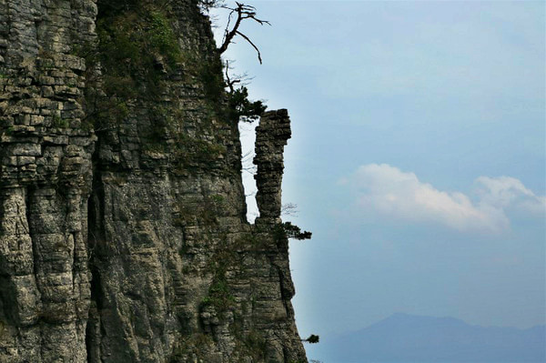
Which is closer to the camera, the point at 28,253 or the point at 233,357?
the point at 28,253

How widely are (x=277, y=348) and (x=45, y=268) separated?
1231 centimetres

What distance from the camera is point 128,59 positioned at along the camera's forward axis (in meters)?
35.1

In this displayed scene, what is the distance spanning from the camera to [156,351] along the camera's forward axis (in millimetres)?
33875

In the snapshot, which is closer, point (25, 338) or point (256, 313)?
point (25, 338)

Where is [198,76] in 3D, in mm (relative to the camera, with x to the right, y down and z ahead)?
(-3057, -4314, 38062)

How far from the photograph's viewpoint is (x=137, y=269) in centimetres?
3356

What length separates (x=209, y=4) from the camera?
131 feet

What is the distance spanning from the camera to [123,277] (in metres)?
33.3

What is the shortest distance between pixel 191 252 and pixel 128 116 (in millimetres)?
5831

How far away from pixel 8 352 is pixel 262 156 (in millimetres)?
15266

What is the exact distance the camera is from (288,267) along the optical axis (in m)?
39.0

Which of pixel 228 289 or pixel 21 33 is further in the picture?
pixel 228 289

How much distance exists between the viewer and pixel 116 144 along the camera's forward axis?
33969 millimetres

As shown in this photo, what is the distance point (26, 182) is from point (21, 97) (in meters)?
2.68

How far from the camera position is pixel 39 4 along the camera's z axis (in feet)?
100

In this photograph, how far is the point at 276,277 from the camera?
38.8m

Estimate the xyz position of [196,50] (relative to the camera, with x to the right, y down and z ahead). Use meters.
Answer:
(-3.25, -5.53, 39.00)

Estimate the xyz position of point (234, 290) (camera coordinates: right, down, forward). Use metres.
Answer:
(-1.55, 4.39, 37.12)

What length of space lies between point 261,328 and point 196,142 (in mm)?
8081

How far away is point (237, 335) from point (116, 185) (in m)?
8.02
